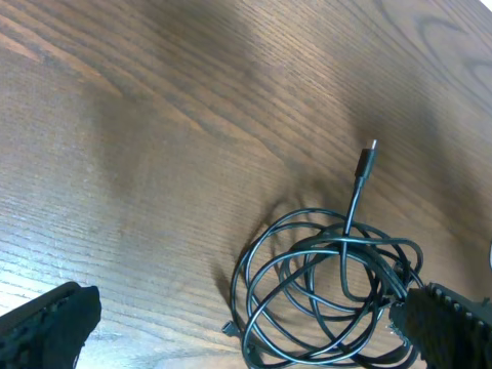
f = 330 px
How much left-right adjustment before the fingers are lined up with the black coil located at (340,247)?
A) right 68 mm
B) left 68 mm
A) right 68 mm
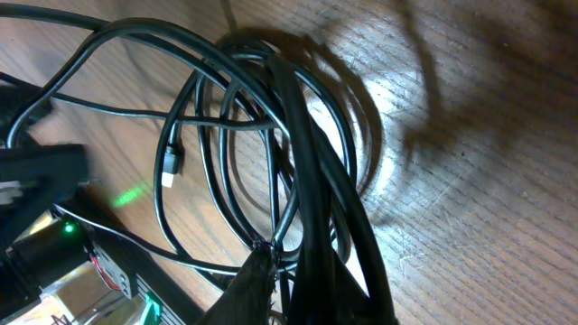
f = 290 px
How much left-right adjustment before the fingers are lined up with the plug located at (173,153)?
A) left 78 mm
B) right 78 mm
A) left 78 mm
